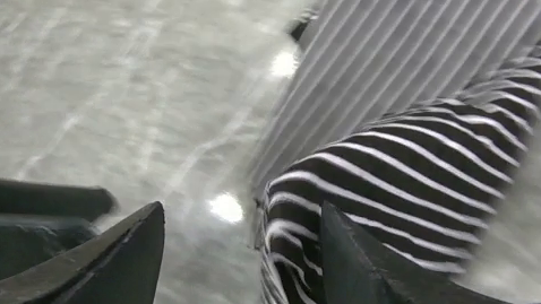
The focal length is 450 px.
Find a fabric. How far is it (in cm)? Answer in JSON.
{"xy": [471, 9], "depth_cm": 29.1}
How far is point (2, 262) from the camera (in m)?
0.164
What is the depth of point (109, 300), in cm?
9.7
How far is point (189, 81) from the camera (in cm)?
38.5
